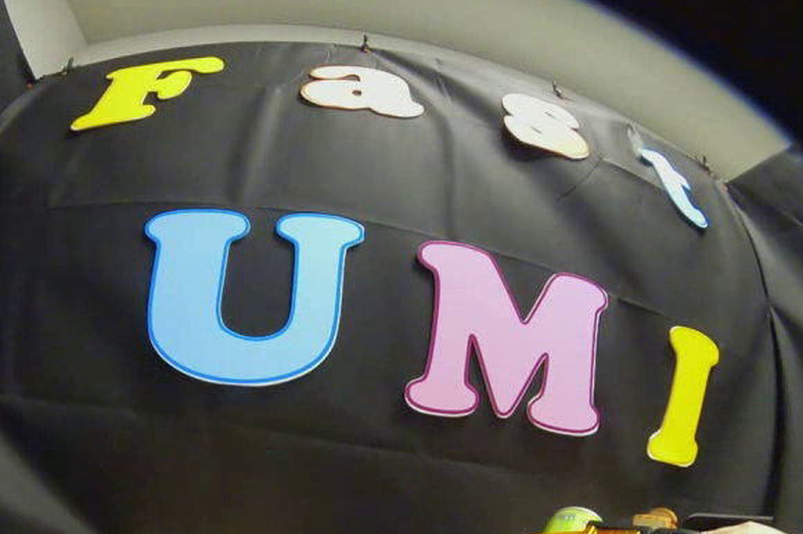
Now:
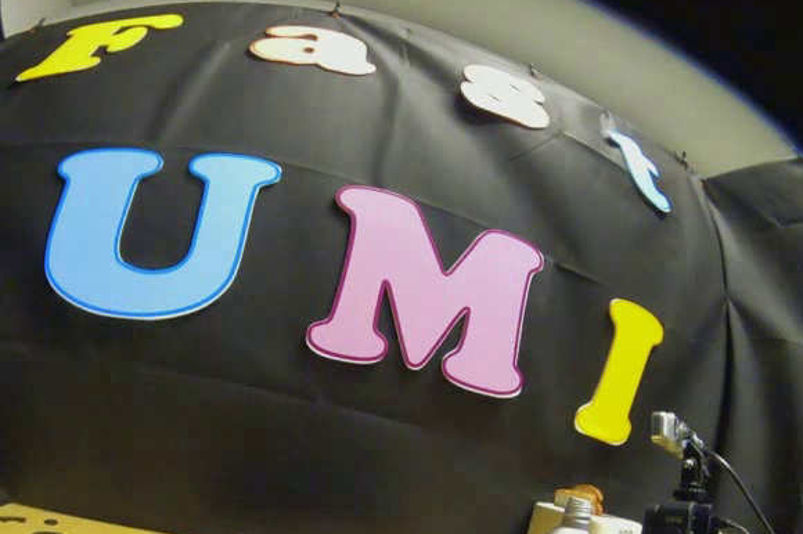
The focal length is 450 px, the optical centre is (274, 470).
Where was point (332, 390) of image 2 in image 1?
[431, 443]
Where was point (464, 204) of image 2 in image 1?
[530, 248]
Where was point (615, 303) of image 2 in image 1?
[674, 331]
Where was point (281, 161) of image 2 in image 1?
[361, 218]
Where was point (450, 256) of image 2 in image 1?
[526, 304]
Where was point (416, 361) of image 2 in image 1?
[504, 410]
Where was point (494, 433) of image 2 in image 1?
[577, 469]
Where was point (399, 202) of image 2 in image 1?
[475, 255]
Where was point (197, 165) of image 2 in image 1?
[283, 226]
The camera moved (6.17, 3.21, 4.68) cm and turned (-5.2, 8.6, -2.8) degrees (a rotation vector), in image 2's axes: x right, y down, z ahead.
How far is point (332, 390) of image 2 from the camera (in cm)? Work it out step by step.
Same point in image 1: (431, 443)
Lens distortion: too large to triangulate
Estimated depth ≈ 65.4 cm
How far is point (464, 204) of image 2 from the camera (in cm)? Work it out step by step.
Same point in image 1: (530, 248)
Lens distortion: too large to triangulate
Estimated depth ≈ 58.8 cm
